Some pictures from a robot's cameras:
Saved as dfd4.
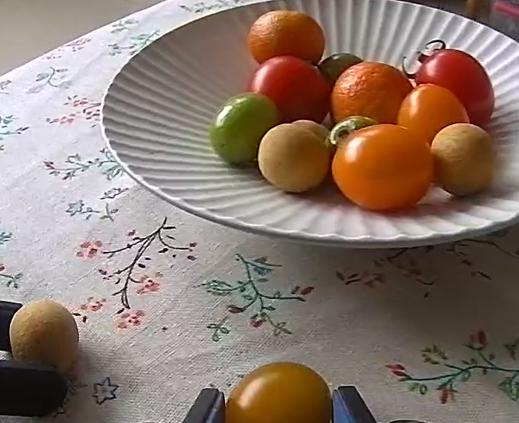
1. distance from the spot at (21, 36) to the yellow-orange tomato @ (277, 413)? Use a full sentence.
The 3D distance between the spot at (21, 36) and the yellow-orange tomato @ (277, 413) comes to 1.380 metres.
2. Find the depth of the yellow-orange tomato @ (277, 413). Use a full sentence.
The yellow-orange tomato @ (277, 413) is at a depth of 0.135 metres.
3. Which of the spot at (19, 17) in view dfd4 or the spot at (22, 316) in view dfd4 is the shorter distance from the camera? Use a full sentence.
Measured from the camera, the closer of the spot at (19, 17) in view dfd4 and the spot at (22, 316) in view dfd4 is the spot at (22, 316) in view dfd4.
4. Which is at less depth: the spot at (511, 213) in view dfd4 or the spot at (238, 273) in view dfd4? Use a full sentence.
In the depth comparison of the spot at (511, 213) in view dfd4 and the spot at (238, 273) in view dfd4, the closer one is the spot at (511, 213) in view dfd4.
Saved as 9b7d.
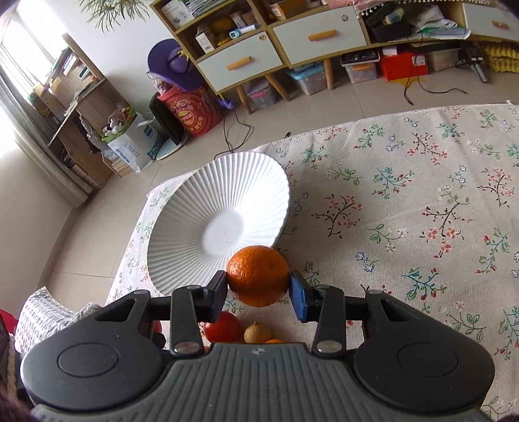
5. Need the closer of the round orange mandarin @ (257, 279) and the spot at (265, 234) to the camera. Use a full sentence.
Of the round orange mandarin @ (257, 279) and the spot at (265, 234), the lower depth value goes to the round orange mandarin @ (257, 279).
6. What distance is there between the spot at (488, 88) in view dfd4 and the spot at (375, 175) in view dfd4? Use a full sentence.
Taking depth into account, the spot at (488, 88) in view dfd4 and the spot at (375, 175) in view dfd4 are 0.085 metres apart.
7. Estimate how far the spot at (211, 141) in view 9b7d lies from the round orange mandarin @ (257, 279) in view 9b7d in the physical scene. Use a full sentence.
From the round orange mandarin @ (257, 279) in view 9b7d to the spot at (211, 141) in view 9b7d it is 1.201 metres.
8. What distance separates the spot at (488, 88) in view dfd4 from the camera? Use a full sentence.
The distance from the camera to the spot at (488, 88) in view dfd4 comes out to 0.231 metres.
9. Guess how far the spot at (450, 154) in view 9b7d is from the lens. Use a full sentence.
The distance between the lens and the spot at (450, 154) in view 9b7d is 0.211 metres.
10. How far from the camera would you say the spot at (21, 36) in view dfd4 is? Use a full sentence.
The spot at (21, 36) in view dfd4 is at a depth of 1.287 metres.
